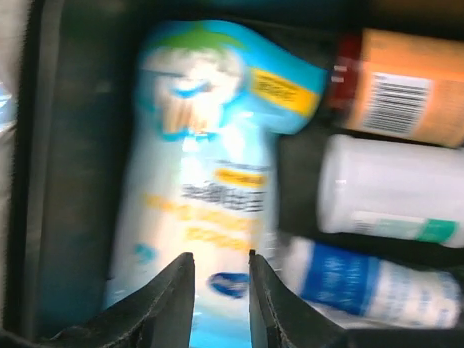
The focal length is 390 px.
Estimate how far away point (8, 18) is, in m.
0.219
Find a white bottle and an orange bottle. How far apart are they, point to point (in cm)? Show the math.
White bottle: at (445, 196), depth ≈ 16.1 cm
Orange bottle: at (417, 88), depth ≈ 15.3 cm
Offset across the image ≈ 4.5 cm
Depth offset = 16.1 − 15.3 = 0.8 cm
Total distance = √(offset across the image² + depth offset²) = √(4.5² + 0.8²) = 4.6 cm
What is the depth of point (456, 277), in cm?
18.6
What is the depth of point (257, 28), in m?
0.194
